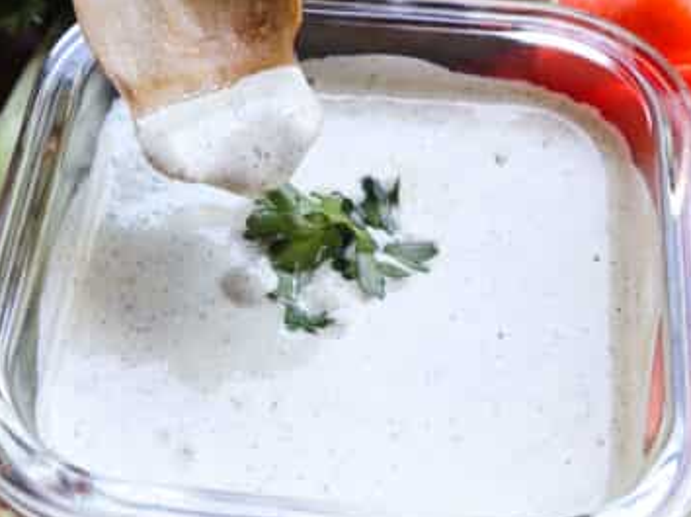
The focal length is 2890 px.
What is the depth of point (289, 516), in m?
0.42
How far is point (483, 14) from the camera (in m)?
0.49
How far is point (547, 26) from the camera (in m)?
0.49
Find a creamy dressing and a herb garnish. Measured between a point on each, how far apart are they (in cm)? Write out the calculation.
Creamy dressing: pixel (401, 363), depth ≈ 45.0 cm
Herb garnish: pixel (332, 244), depth ≈ 45.8 cm
Offset in the image plane ≈ 2.1 cm
Depth offset = 45.8 - 45.0 = 0.8 cm
Distance = √(offset in the image plane² + depth offset²) = √(2.1² + 0.8²) = 2.2 cm
